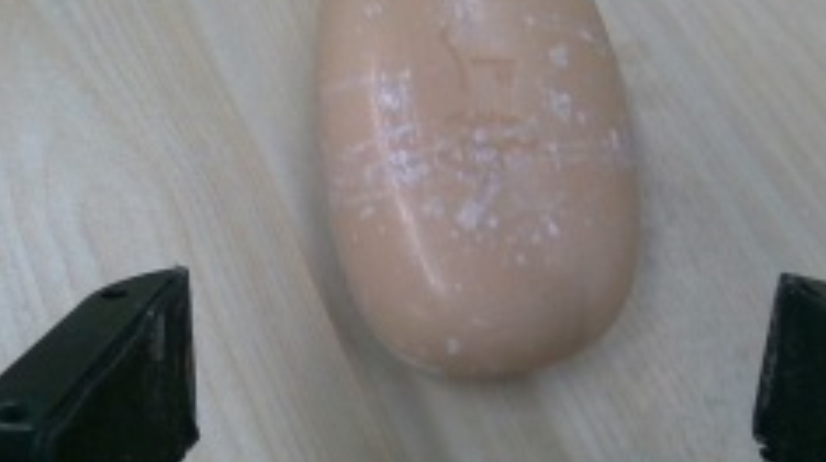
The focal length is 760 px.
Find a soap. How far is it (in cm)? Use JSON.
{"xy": [477, 134], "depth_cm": 13.3}
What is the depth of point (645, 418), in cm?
15.1
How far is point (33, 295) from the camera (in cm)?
15.4
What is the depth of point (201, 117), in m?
0.162
